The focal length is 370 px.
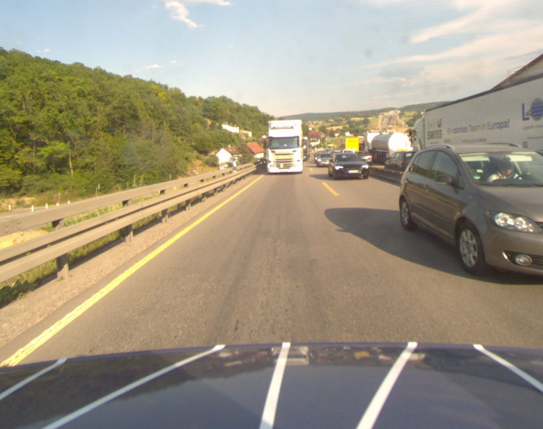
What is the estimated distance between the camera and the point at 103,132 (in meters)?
78.9

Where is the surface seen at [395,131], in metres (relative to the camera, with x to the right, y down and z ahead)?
(12.62, -8.35, 36.10)

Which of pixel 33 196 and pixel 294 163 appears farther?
pixel 33 196

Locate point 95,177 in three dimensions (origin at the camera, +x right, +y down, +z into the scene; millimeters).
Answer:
(-34736, -7892, 75880)

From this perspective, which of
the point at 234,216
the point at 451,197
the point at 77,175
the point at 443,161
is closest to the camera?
the point at 451,197

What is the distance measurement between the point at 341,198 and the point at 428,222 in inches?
290

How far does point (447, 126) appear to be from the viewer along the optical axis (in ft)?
64.9

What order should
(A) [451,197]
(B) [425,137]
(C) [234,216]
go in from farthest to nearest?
1. (B) [425,137]
2. (C) [234,216]
3. (A) [451,197]

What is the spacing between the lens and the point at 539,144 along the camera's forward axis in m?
12.3

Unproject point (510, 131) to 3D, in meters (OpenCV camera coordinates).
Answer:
(9.46, -3.26, 13.91)

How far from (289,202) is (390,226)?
4.79m

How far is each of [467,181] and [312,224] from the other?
3.43 metres

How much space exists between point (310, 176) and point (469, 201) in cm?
1977

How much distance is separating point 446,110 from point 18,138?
252ft

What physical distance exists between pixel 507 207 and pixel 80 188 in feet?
267

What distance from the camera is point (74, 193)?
73826 mm

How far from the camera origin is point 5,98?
62.0 meters

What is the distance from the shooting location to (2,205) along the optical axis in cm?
6527

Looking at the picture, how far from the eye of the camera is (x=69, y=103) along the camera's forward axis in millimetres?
72912

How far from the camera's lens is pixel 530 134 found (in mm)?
12710

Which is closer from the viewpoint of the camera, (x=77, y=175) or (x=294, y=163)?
(x=294, y=163)

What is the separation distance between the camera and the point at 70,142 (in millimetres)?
76956

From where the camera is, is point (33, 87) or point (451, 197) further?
point (33, 87)
